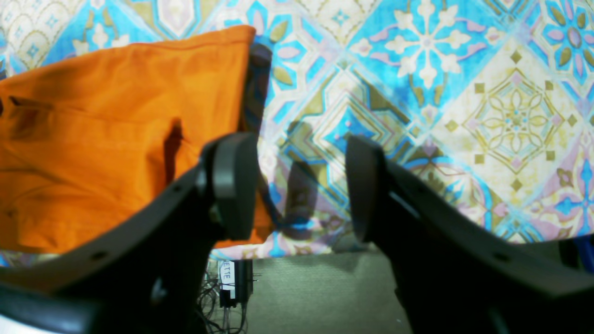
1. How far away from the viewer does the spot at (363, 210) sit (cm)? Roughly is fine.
10
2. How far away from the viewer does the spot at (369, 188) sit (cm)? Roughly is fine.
9
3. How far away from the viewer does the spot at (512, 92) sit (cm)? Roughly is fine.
18
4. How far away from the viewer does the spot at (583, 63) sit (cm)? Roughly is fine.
18
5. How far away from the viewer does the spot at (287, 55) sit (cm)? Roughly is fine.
18
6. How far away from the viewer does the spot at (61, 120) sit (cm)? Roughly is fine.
18
